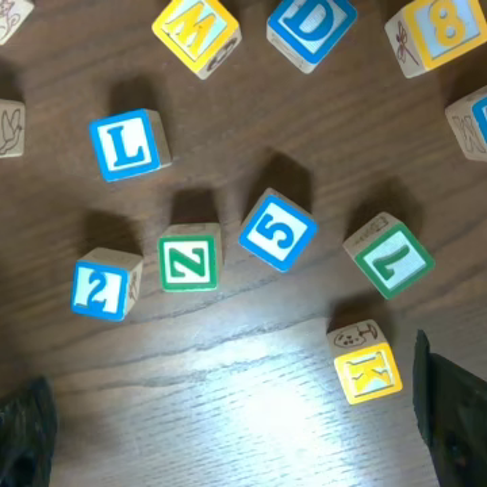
To bring the tool in line with the yellow cube @ [360, 351], nudge it right.
The along-axis distance from the fingertips to the blue-lettered cube @ [279, 229] works out to 13.0 centimeters.
Depth-wise, along the approach, the yellow cube @ [360, 351] lies in front of the fingers by 11.4 centimeters.
The sideways correction needed to align the end effector with the blue-lettered cube @ [279, 229] is 2.7 centimeters to the right.
